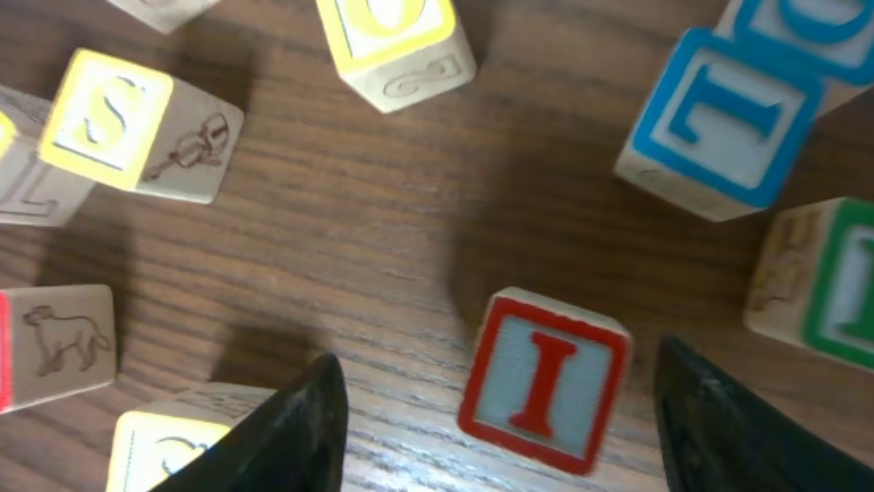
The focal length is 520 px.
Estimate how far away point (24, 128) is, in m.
0.131
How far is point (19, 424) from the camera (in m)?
0.152
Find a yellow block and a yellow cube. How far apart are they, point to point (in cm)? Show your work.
Yellow block: pixel (113, 98), depth ~ 12.6 cm
Yellow cube: pixel (139, 133), depth ~ 12.3 cm
Difference in the image plane ~ 1.2 cm
Depth difference = 12.6 - 12.3 = 0.3 cm
Distance = sqrt(difference in the image plane**2 + depth difference**2) = sqrt(1.2**2 + 0.3**2) = 1.2 cm
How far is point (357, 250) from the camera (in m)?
0.143
